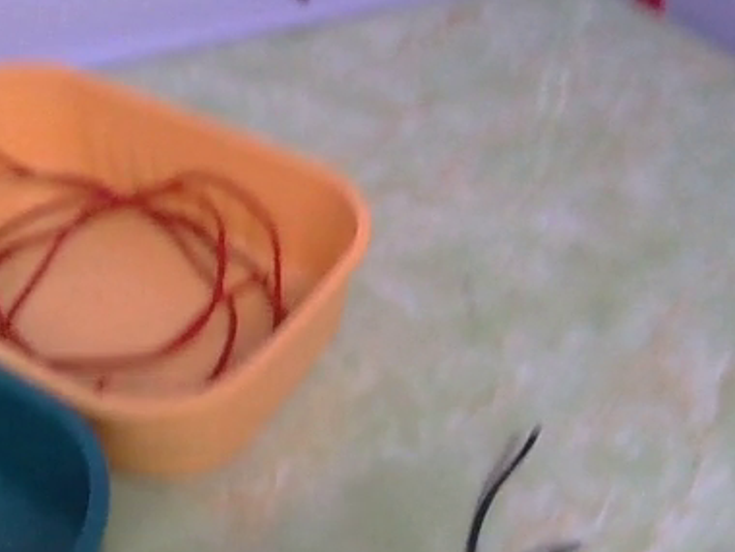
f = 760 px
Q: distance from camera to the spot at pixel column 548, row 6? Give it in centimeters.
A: Approx. 67.2 centimeters.
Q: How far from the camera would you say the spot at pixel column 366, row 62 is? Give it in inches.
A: Approx. 22.5 inches.
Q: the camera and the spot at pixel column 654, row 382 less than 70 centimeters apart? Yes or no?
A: Yes.
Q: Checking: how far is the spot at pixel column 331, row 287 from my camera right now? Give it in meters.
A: Approx. 0.302 meters.
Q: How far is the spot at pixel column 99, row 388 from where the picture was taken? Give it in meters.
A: Approx. 0.327 meters.
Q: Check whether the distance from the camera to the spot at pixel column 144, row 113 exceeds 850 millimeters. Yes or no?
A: No.
